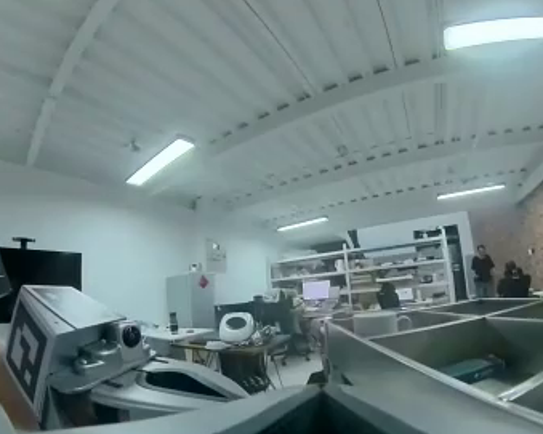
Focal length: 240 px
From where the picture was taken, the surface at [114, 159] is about 2.77 m away.
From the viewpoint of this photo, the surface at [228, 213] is 4.29 m away.
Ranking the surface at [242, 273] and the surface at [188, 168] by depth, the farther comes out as the surface at [242, 273].
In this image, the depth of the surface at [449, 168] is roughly 2.84 m.
